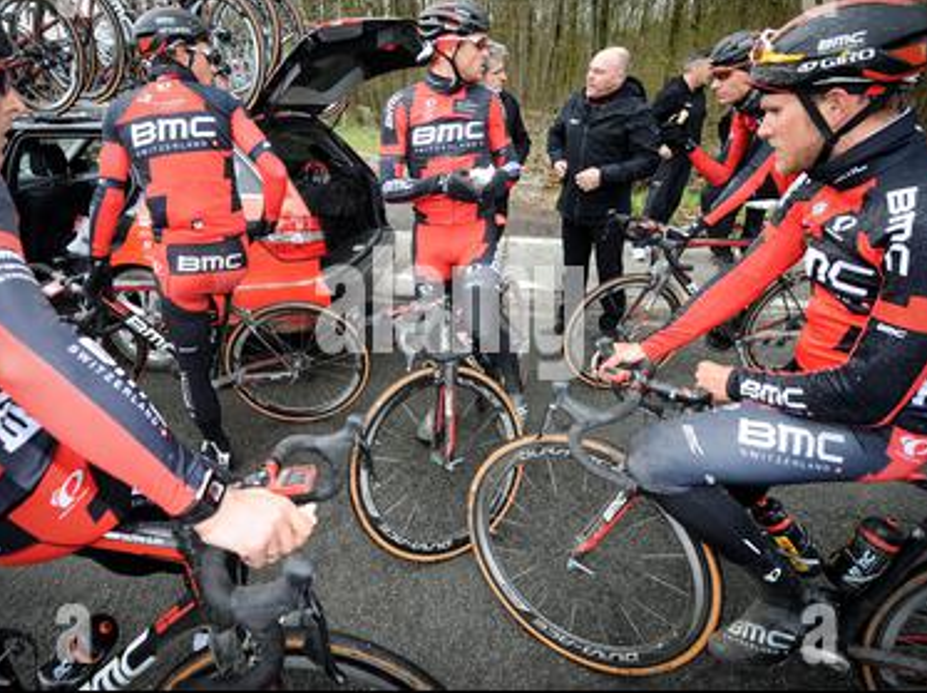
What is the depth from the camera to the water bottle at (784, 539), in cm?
226.4
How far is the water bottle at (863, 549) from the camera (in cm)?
206.8
